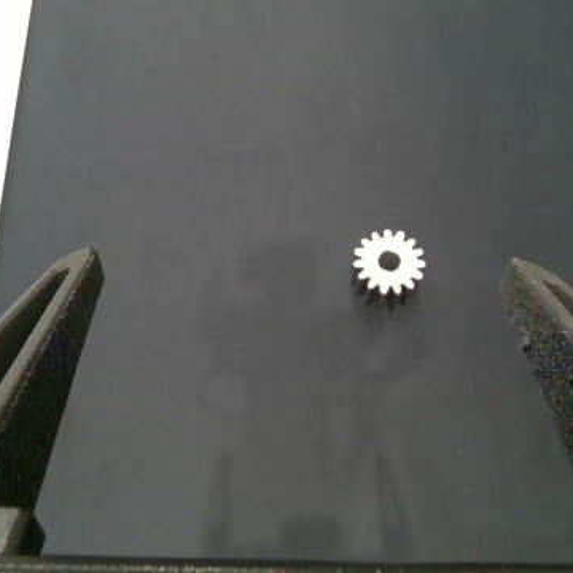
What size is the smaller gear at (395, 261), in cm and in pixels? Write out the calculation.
True span ≈ 4.9 cm
Edge pixels: (355, 261), (424, 261)
Span in pixels = 424 - 355 = 69 px
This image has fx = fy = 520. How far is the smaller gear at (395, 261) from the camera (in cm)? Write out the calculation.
Distance = focal length * true span / span in pixels = 520 * 4.9 / 69 = 36.9 cm
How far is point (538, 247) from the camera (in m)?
0.399
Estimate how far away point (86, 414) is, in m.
0.380
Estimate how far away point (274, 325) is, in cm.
39.3
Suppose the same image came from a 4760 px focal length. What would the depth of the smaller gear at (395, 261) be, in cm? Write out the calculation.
Distance = focal length * true span / span in pixels = 4760 * 4.9 / 69 = 338.0 cm
